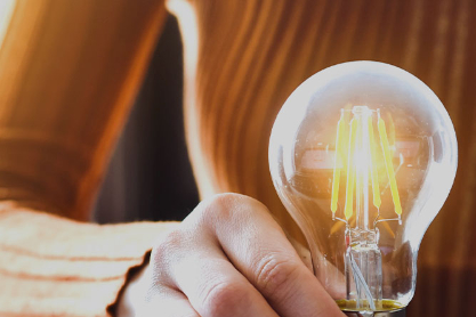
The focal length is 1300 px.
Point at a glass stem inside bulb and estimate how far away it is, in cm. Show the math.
Pixel: (363, 198)
Endpoints: (363, 105), (365, 310)
Apparent size = sqrt((365 - 363)^2 + (310 - 105)^2) = 205 px
True size: about 6.7 cm
Distance = focal length * true size / apparent size = 1300 * 6.7 / 205 = 42.5 cm
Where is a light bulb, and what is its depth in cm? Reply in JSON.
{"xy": [365, 189], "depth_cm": 42.5}
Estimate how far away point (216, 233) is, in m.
0.425
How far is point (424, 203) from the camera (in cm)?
42.6
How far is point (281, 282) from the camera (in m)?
0.394
